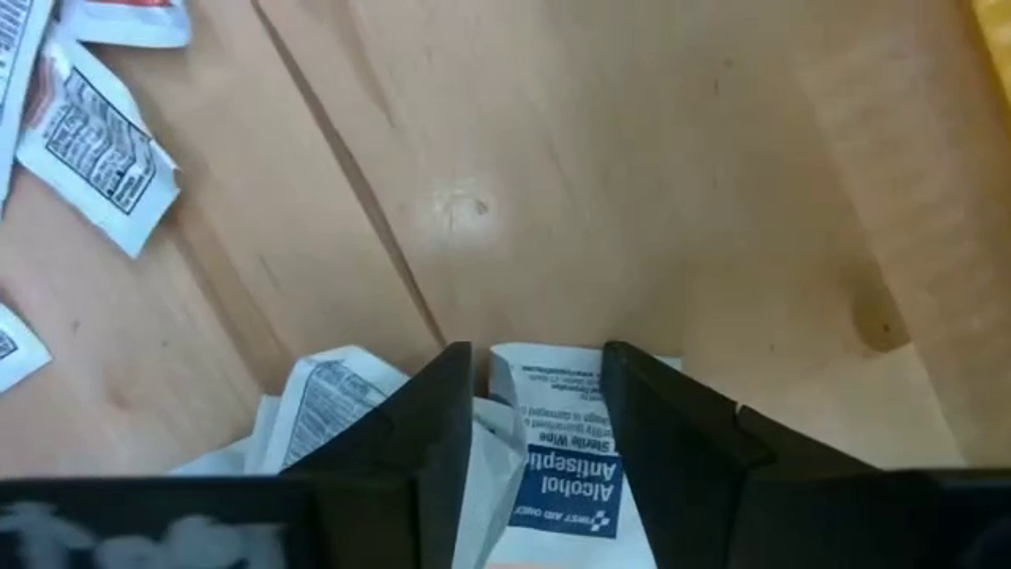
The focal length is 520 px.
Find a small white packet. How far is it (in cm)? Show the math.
Position in the image: (89, 149)
Edge pixels: (34, 88), (166, 210)
Apparent size = √((166 - 34)² + (210 - 88)²) = 180 px
Physical size ≈ 3.9 cm
Depth = focal length · physical size / apparent size = 520 · 3.9 / 180 = 11.3 cm
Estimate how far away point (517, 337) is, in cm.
11.3
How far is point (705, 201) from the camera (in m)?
0.104
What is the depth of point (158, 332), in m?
0.121
